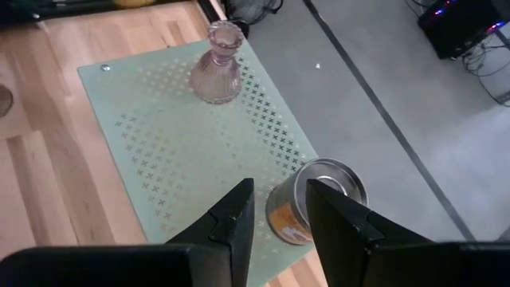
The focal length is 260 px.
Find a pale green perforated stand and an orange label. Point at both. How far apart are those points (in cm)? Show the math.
Pale green perforated stand: pixel (190, 144), depth ≈ 31.0 cm
Orange label: pixel (288, 227), depth ≈ 25.5 cm
Difference across the image ≈ 13.9 cm
Depth difference = 31.0 - 25.5 = 5.5 cm
Distance = sqrt(difference across the image^2 + depth difference^2) = sqrt(13.9^2 + 5.5^2) = 14.9 cm
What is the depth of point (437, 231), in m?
1.564
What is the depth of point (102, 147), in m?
0.422
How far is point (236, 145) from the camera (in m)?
0.326
